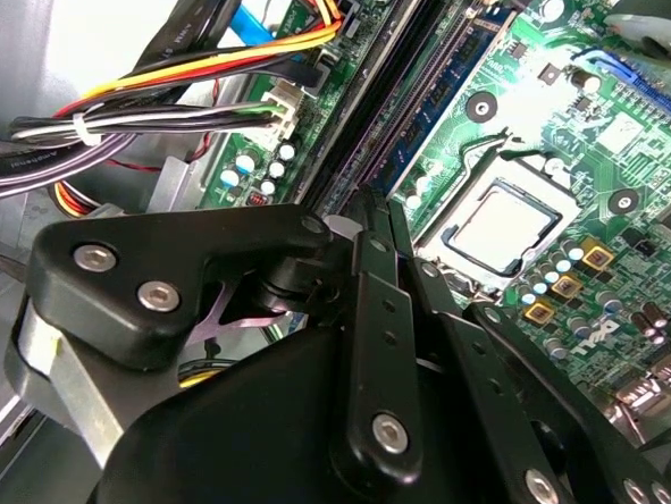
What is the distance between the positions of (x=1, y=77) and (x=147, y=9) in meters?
0.078

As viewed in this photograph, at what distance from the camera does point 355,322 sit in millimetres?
86

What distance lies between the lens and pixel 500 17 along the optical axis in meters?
0.149

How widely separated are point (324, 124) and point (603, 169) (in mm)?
114

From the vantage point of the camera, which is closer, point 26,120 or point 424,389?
point 424,389

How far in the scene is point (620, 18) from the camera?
0.404 ft

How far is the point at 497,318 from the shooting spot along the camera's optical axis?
123mm

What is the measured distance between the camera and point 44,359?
7.8 centimetres

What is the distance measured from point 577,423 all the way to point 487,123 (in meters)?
0.118

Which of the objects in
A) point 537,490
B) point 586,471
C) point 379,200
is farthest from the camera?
point 379,200

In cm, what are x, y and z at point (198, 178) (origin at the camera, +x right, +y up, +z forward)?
(-6.3, 3.3, 20.5)

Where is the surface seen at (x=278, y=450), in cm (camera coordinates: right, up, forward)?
(-0.8, -2.8, 6.4)

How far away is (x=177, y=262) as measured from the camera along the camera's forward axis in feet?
0.276

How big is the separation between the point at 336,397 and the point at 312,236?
4.8 centimetres

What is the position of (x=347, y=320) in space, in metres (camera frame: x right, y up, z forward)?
(0.003, -0.014, 0.090)

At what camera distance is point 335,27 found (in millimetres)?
135

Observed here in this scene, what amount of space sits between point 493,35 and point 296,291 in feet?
0.372

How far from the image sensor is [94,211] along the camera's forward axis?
0.185m

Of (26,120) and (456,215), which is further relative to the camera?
(456,215)

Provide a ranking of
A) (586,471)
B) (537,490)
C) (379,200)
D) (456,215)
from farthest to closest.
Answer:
(456,215) → (379,200) → (586,471) → (537,490)

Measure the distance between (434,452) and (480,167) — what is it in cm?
13.2

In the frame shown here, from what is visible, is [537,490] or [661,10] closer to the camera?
[537,490]

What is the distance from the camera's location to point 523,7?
0.136m
